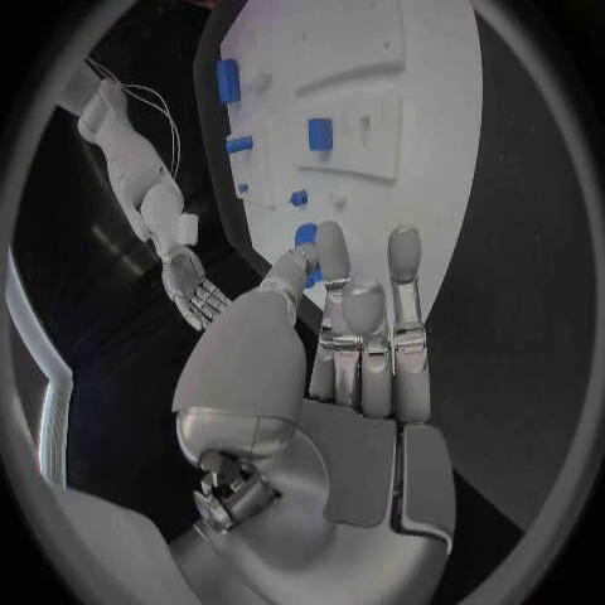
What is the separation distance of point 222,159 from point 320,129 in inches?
15.67

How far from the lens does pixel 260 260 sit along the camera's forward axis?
1.383 ft

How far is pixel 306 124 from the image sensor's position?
13.2 centimetres

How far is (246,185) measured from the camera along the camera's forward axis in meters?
0.262

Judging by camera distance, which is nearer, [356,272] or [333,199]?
[333,199]

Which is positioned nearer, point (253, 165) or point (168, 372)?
point (253, 165)

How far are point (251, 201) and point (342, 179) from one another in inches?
7.92

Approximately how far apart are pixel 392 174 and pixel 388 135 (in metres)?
0.023

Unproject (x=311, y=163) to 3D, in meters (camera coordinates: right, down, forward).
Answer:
(0.007, -0.112, 0.149)

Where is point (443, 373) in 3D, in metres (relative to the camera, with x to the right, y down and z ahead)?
(0.147, 0.061, 0.138)

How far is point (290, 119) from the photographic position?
0.472 feet

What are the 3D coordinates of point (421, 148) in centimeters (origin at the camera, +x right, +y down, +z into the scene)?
(7.7, -8.1, 7.8)

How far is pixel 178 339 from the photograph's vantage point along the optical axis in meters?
0.843

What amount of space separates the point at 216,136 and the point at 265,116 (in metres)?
0.303

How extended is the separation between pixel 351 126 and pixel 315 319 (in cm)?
25.0

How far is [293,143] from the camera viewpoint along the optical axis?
0.514 feet

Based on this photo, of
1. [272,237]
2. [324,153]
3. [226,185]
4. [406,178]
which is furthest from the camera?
[226,185]

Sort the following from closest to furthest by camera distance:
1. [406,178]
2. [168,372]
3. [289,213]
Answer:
[406,178] < [289,213] < [168,372]

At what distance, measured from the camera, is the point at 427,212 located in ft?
0.310

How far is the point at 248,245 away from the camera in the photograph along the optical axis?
0.446m

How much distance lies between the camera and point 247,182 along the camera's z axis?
0.844 ft

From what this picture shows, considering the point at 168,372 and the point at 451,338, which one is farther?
the point at 168,372

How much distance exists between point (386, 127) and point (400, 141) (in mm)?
12
